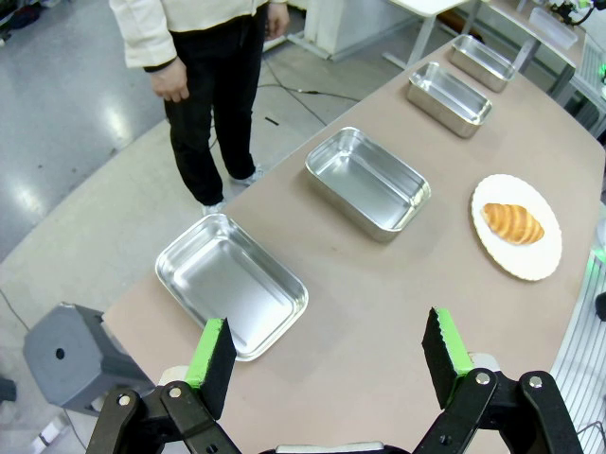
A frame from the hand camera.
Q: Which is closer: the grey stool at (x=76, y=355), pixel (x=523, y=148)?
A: The grey stool at (x=76, y=355)
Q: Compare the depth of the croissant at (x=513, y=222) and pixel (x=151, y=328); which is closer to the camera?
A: Pixel (x=151, y=328)
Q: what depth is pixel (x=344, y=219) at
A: 21.4 inches
